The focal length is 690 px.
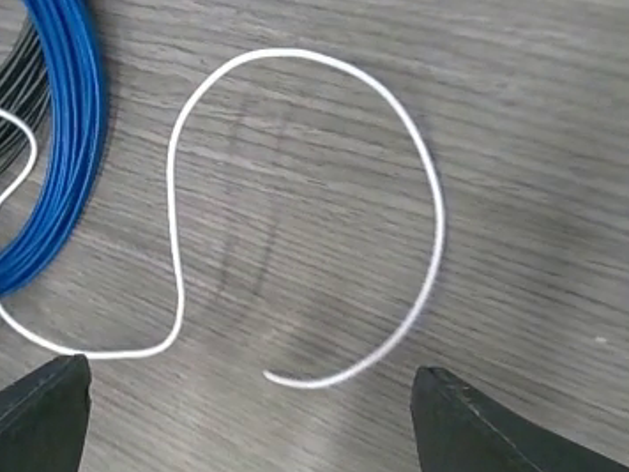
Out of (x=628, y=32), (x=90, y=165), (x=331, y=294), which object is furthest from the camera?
(x=90, y=165)

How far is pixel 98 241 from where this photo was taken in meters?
0.218

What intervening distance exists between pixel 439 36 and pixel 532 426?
109mm

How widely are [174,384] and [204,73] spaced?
0.306 feet

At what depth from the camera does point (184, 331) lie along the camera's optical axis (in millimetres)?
205

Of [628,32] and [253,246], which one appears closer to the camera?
[628,32]

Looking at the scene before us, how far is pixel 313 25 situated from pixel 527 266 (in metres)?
0.086

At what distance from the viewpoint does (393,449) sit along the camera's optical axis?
0.593 ft

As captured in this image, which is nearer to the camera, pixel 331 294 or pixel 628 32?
pixel 628 32

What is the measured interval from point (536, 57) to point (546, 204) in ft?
0.115

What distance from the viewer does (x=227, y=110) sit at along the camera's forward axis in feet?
0.666

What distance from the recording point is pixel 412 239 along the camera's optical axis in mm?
182

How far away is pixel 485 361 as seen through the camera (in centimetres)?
17.4

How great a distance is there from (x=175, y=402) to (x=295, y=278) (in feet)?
0.180

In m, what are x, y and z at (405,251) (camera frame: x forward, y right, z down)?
(0.183, 0.023, 0.004)

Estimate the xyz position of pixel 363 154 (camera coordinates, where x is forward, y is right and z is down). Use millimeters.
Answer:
(188, 13, -21)

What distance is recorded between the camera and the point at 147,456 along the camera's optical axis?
20.8 cm

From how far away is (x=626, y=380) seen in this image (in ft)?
0.533

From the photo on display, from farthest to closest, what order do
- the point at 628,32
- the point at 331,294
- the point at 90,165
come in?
the point at 90,165
the point at 331,294
the point at 628,32

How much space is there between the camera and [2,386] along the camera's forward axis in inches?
9.05

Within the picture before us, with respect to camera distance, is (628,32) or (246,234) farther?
(246,234)

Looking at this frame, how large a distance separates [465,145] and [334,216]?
3.8 cm

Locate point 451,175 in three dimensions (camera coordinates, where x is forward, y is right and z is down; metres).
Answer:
(0.179, 0.034, -0.015)
